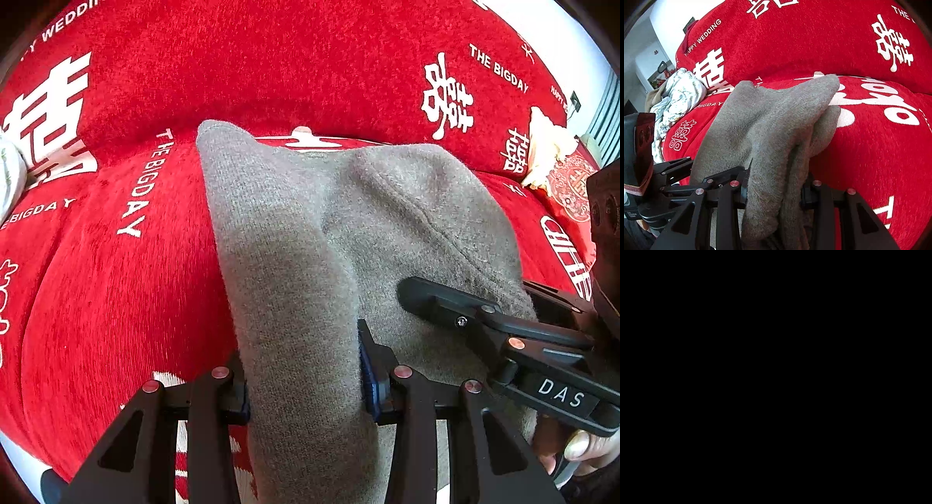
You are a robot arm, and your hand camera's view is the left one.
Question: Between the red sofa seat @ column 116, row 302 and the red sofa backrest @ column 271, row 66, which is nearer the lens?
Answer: red sofa seat

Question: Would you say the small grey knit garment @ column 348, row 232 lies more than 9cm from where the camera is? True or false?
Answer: True.

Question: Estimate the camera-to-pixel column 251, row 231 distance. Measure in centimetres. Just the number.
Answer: 9.7

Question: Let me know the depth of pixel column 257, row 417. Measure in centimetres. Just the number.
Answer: 6.6

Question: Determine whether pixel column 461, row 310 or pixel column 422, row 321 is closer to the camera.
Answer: pixel column 461, row 310

